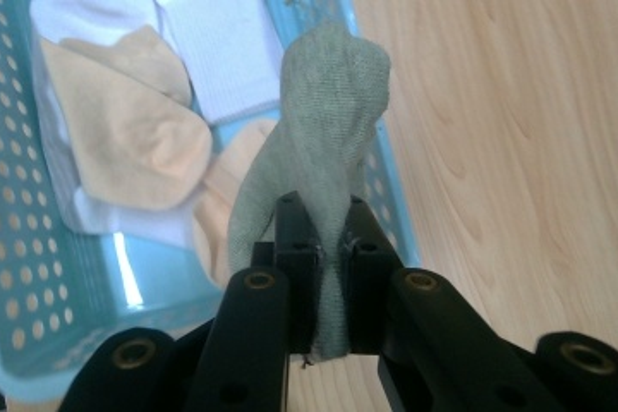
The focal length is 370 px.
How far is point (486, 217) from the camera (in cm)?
28.4
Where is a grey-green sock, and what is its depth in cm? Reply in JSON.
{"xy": [335, 66], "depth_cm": 9.3}
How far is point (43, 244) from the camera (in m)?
0.223
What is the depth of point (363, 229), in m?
0.087
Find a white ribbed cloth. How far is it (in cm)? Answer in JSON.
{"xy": [229, 48], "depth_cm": 26.5}
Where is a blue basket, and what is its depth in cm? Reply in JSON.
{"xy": [71, 287], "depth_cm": 24.0}
